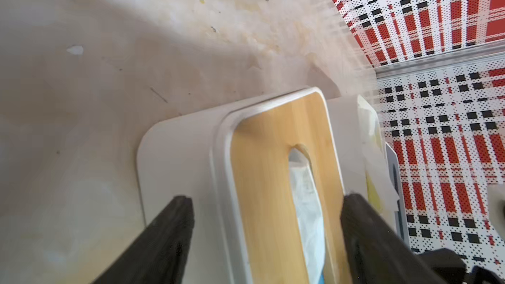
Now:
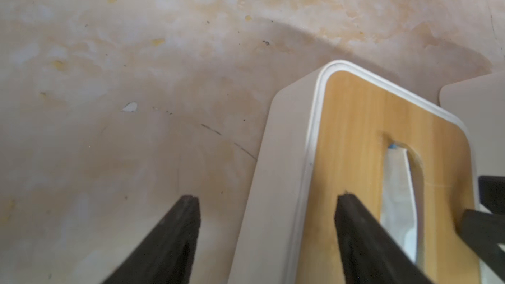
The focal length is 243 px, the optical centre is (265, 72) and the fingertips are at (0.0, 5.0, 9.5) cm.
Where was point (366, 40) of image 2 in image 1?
[280, 53]
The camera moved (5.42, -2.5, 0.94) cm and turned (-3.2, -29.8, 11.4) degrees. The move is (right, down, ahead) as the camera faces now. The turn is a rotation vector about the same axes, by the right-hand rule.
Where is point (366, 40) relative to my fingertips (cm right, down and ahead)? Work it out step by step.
Match in image 1: (280, 53)
Lens distortion: small
Corrected for the turn = (280, 53) rotated by (3.2, 29.8, -11.4) degrees = (418, 17)
Shift in x = 418 - 366 = 52 px
Pixels from centre = 418 - 265 = 153 px
Depth = (focal length * move right - pixels from centre * move ahead) / shift = (243 * 5.42 - 153 * 0.94) / 52 = (1317.06 - 143.82) / 52 = 1173.24 / 52 = 22.6 cm
Right of the camera = (x - centre x) * depth / focal length = (366 - 265) * 22.6 / 243 = 9.4 cm
Down from the camera = (y - centre y) * depth / focal length = (40 - 72) * 22.6 / 243 = -3.0 cm
Offset = (right, down, depth) - fingertips = (9.4, -3.0, 22.6) - (0.0, 5.0, 9.5) = (9.4, -8.0, 13.1) cm
Would the fingertips close on that exact spot? no
